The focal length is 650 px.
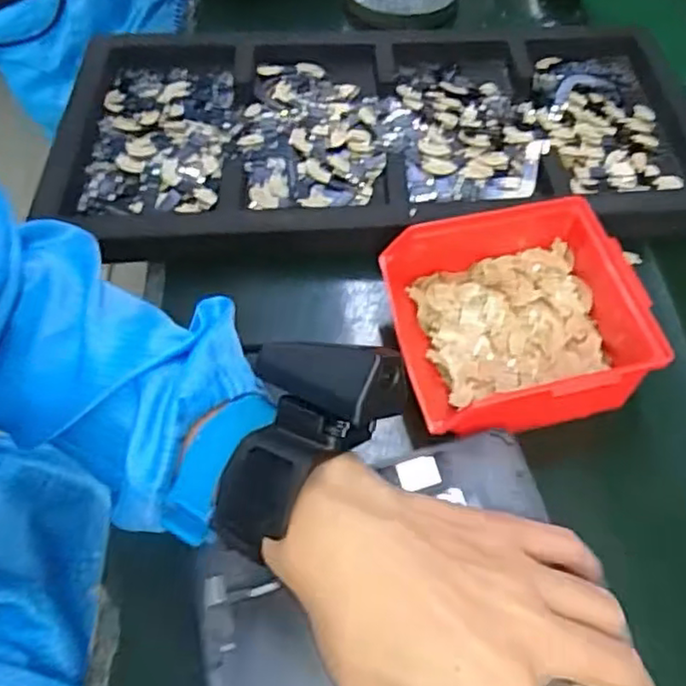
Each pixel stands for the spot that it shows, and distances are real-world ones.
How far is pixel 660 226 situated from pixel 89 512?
17.83 inches

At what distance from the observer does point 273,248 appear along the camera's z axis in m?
0.431

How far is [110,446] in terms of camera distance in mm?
322

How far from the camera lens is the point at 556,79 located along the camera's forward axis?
1.644ft

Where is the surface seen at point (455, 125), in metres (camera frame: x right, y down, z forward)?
(0.089, -0.173, 0.481)

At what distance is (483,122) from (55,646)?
448mm

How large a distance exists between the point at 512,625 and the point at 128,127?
0.415 meters

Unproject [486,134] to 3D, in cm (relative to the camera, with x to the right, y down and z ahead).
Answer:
(11.2, -16.5, 47.7)

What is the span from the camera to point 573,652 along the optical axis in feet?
0.910

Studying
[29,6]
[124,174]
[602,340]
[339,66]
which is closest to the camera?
[602,340]

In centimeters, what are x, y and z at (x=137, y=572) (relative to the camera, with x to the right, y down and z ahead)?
(-9.6, 10.5, 34.7)

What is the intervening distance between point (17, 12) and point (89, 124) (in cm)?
30.3

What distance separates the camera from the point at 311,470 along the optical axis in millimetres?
283

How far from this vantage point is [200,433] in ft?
0.981

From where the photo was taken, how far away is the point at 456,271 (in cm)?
41.4

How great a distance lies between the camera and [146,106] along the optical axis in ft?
1.632

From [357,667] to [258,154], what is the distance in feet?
1.104

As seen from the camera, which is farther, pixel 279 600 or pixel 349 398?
pixel 279 600

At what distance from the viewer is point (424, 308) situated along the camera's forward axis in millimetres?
405

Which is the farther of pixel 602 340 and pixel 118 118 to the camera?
pixel 118 118

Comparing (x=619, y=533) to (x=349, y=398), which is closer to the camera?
(x=349, y=398)

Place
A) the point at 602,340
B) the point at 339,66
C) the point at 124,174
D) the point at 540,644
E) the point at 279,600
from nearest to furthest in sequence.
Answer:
the point at 540,644, the point at 279,600, the point at 602,340, the point at 124,174, the point at 339,66

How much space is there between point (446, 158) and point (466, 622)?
0.318 meters
